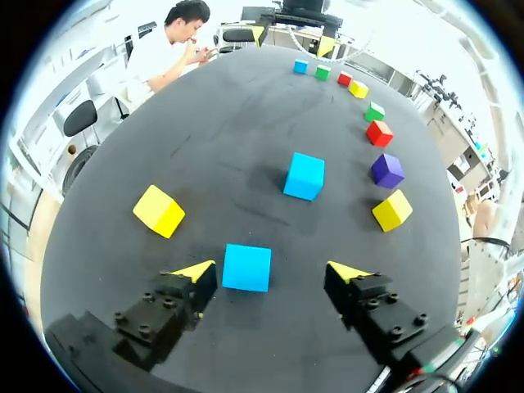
Is the breadth of the blue cube at pixel (x=246, y=268) smaller than 6 centimetres? Return JSON.
Answer: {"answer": true}
Which sits closer to the camera, the desk at pixel (x=245, y=123) or the yellow cube at pixel (x=160, y=210), in this frame? Return JSON.
Answer: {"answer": "yellow cube"}
How far does the blue cube at pixel (x=246, y=268) lie from the point of view of this shot? In cm, please. Return JSON.
Answer: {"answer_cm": 10.5}
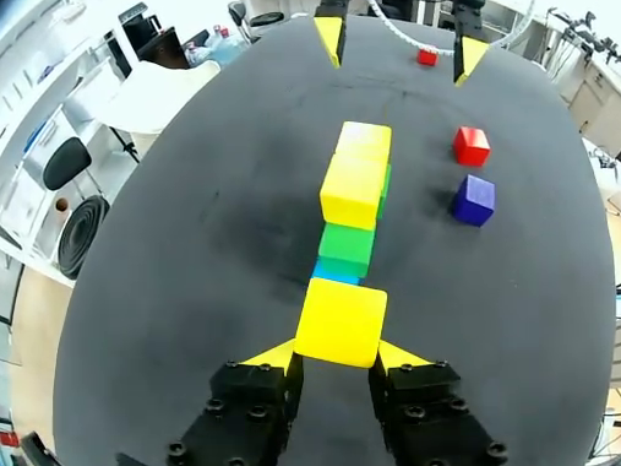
Is the breadth of the yellow cube at pixel (x=342, y=321) smaller than 1 centimetre? Return JSON.
Answer: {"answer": false}
Which sits closer to the camera, the red cube at pixel (x=470, y=145) or the yellow cube at pixel (x=342, y=321), in this frame? Return JSON.
Answer: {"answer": "yellow cube"}
How far does the dark blue cube at pixel (x=473, y=199) lie from the point of view of this shot? In cm, please. Return JSON.
Answer: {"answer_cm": 19.8}
